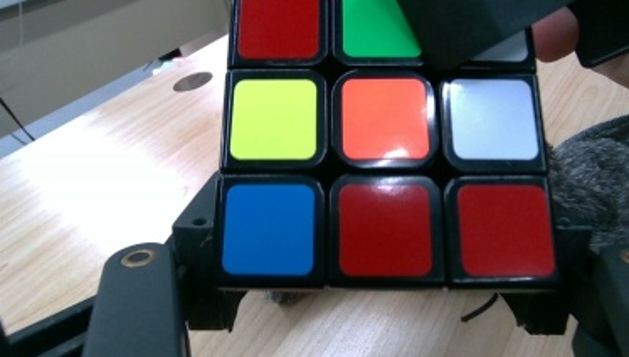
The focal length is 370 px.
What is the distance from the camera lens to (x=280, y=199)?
0.07m

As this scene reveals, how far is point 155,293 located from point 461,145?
0.204ft

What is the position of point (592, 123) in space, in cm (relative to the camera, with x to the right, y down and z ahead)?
(19.1, -3.8, 24.4)

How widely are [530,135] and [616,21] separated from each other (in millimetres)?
80

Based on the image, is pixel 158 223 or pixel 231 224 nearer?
pixel 231 224

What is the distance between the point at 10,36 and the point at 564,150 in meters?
1.58

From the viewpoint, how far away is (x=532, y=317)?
0.251 ft

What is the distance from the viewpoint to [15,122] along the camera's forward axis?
1.29m

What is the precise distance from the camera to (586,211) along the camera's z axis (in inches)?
7.15

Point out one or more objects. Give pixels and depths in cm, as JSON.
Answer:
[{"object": "cube", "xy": [384, 138], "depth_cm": 7.2}]

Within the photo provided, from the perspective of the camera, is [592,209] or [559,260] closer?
[559,260]

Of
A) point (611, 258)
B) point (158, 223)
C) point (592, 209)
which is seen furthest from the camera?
point (158, 223)

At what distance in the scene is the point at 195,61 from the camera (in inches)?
19.67

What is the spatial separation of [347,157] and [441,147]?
0.02 meters

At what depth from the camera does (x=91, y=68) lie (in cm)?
143.4

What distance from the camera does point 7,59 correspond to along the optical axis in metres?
1.23

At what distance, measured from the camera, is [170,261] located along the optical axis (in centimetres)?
7.1

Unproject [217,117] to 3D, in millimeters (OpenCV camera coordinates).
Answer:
(-95, -60, 362)
